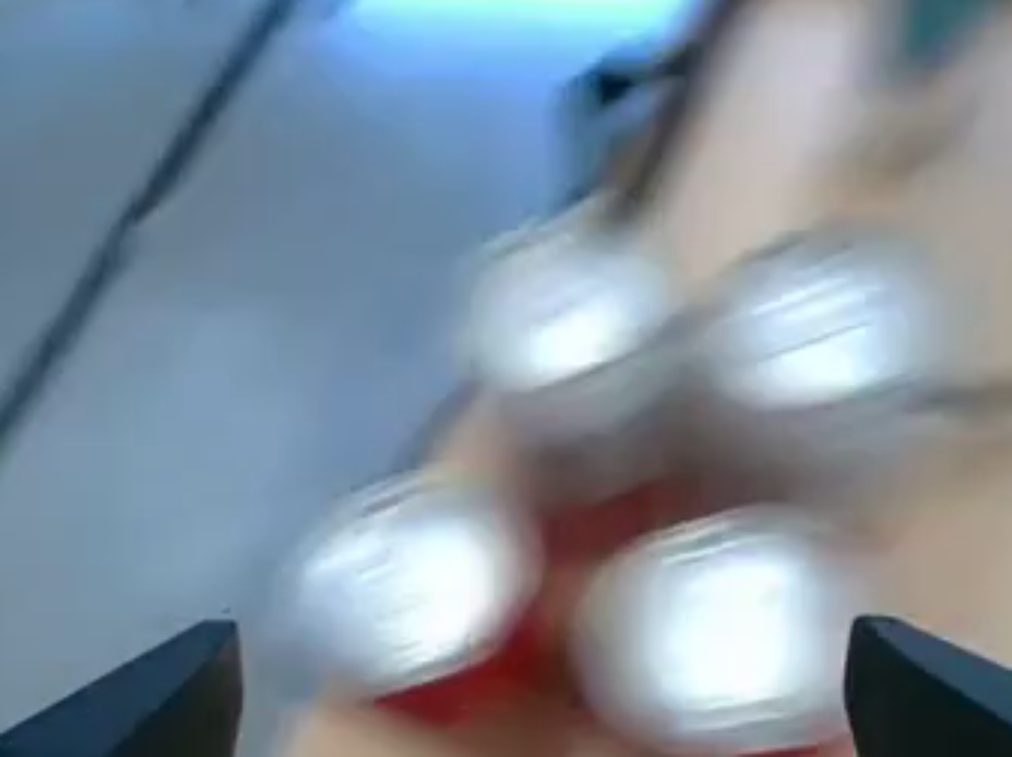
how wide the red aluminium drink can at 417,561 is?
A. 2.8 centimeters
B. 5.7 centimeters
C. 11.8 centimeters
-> B
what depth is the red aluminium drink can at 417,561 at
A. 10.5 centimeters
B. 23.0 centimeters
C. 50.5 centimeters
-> B
